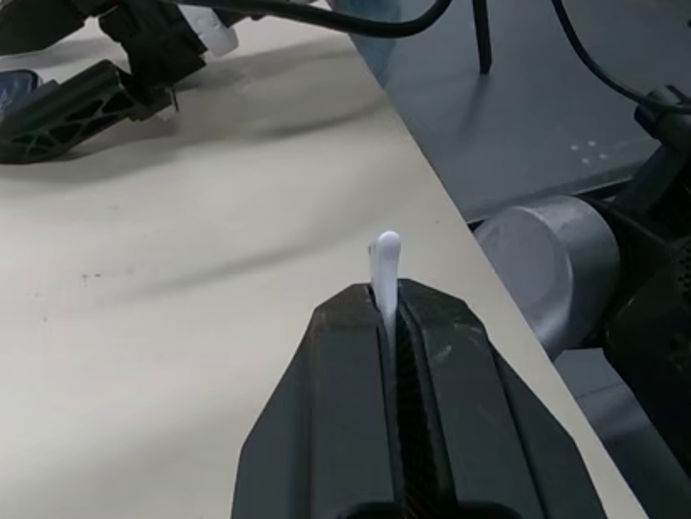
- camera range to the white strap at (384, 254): 92 mm
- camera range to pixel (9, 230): 259 mm
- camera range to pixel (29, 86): 286 mm
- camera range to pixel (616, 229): 434 mm
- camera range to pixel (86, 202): 269 mm
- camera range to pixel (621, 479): 200 mm
